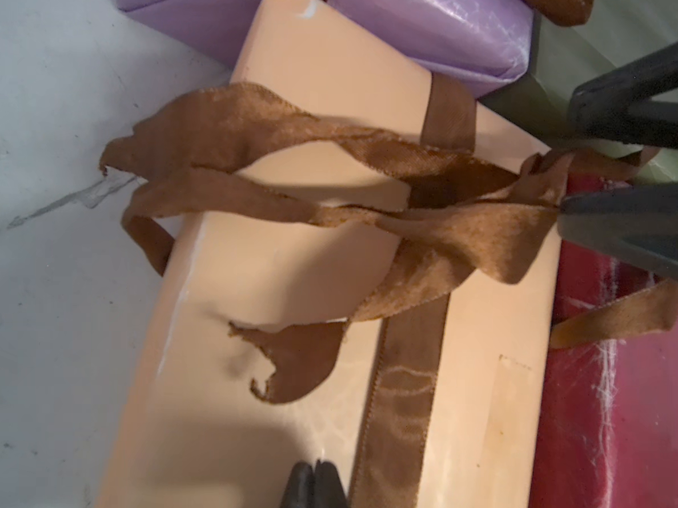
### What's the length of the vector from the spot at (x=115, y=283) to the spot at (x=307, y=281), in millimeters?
Approx. 81mm

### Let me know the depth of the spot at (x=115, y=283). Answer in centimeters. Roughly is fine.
Approx. 14cm

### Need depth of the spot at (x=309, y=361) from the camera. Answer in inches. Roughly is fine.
Approx. 4in

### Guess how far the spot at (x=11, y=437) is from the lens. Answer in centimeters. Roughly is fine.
Approx. 12cm

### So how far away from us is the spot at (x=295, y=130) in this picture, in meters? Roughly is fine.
Approx. 0.10m

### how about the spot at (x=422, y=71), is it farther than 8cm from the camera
Yes

